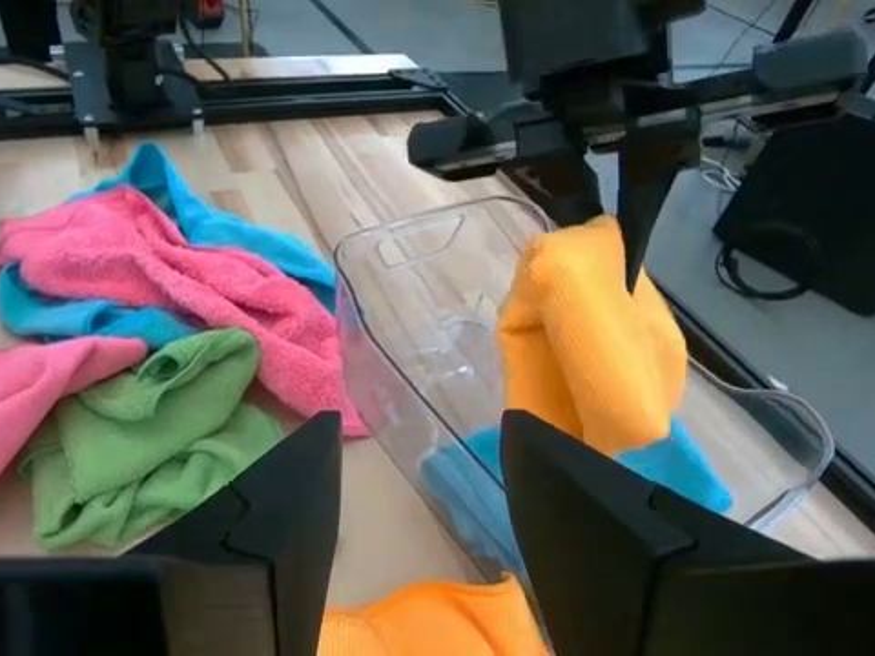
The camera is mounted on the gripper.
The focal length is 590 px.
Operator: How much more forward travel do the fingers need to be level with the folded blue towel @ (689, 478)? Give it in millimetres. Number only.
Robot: 198
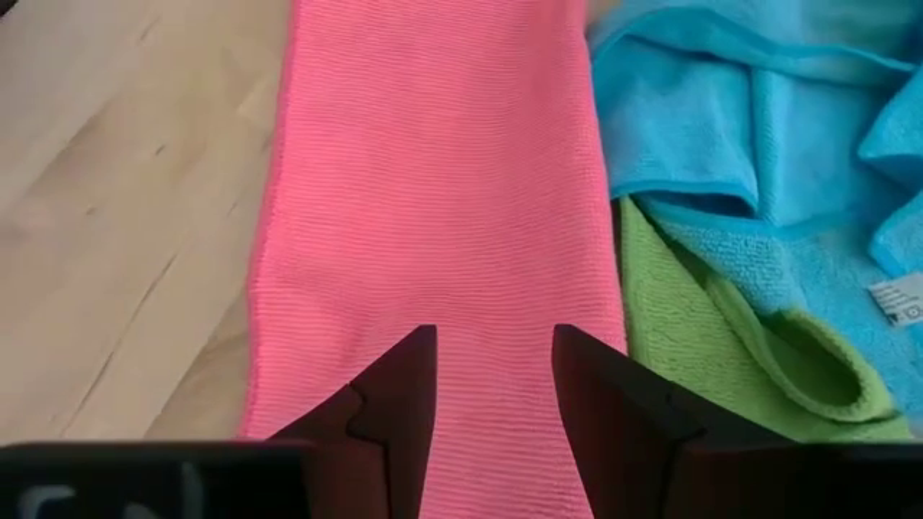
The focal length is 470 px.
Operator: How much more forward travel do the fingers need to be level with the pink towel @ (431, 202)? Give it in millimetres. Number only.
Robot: 100
